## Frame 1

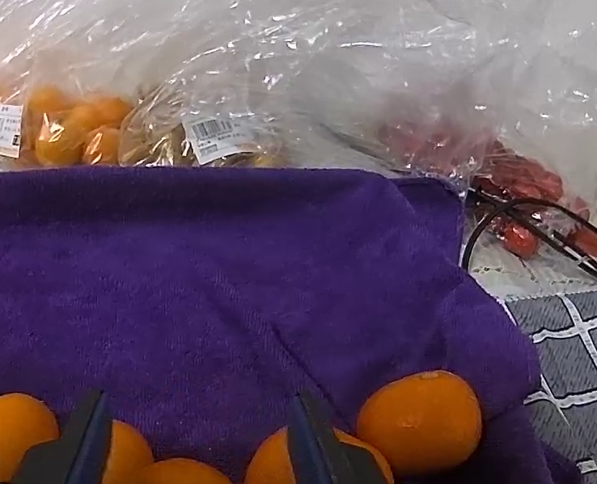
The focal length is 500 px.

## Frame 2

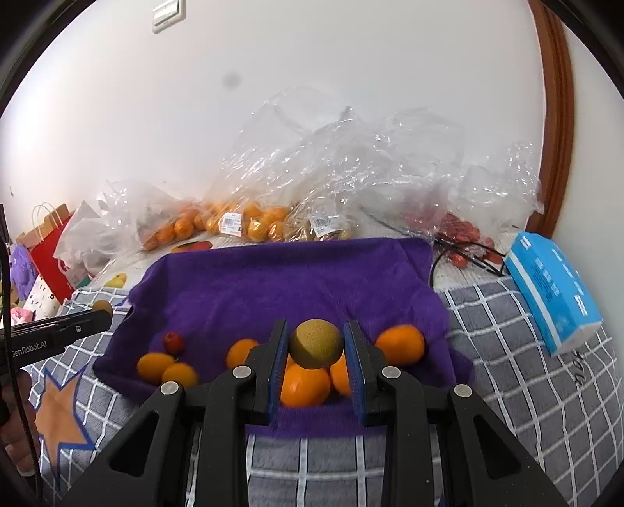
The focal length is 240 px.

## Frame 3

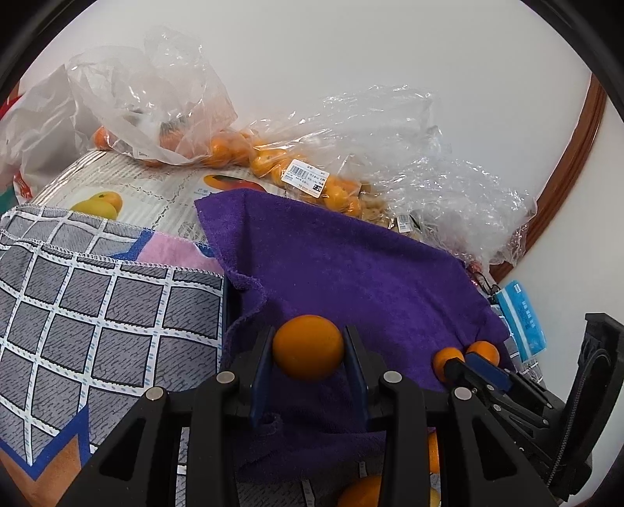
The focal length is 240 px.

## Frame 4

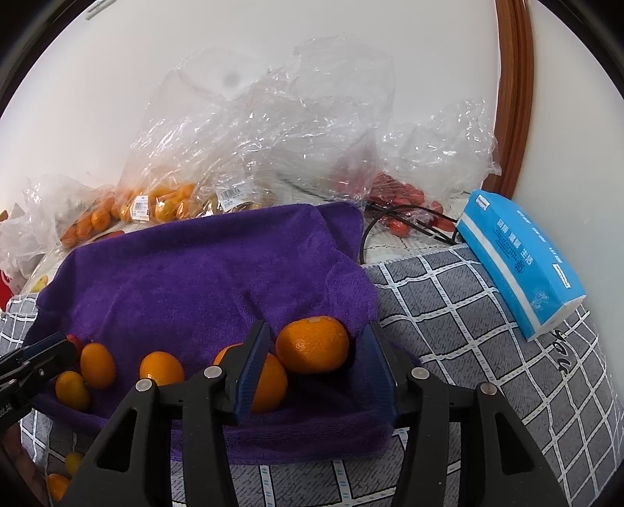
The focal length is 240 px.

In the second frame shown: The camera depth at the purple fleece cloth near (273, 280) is 11.5 inches.
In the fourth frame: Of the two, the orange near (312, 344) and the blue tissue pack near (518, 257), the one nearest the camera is the orange.
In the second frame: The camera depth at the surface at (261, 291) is 11.0 inches.
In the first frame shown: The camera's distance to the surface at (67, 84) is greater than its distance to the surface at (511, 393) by 6.2 inches.
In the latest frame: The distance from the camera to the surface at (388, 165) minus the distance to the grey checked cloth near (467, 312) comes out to 5.2 inches.
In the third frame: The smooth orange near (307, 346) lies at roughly 3.9 inches from the camera.
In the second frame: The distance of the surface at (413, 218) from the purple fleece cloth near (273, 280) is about 7.9 inches.
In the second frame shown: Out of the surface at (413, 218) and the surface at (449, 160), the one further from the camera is the surface at (413, 218).
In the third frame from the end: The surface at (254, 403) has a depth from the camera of 2.6 inches.
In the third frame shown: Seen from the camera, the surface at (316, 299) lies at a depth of 7.6 inches.
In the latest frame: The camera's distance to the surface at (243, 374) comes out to 3.0 inches.
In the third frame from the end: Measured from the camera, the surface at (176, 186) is 17.7 inches away.
